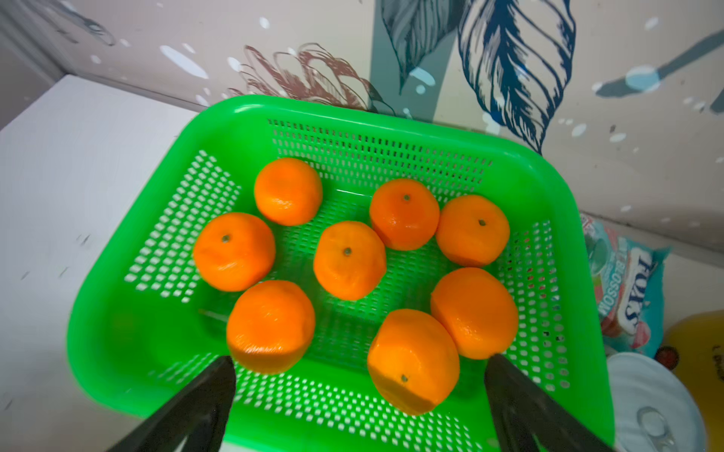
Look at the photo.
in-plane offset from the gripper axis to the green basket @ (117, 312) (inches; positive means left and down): +7.3, +2.2
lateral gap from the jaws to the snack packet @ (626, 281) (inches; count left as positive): -11.0
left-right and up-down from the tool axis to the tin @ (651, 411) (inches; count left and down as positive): -8.7, +4.7
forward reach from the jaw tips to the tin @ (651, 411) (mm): 53
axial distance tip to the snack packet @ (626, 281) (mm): 152
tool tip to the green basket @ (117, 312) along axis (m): 0.080
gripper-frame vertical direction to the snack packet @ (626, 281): down
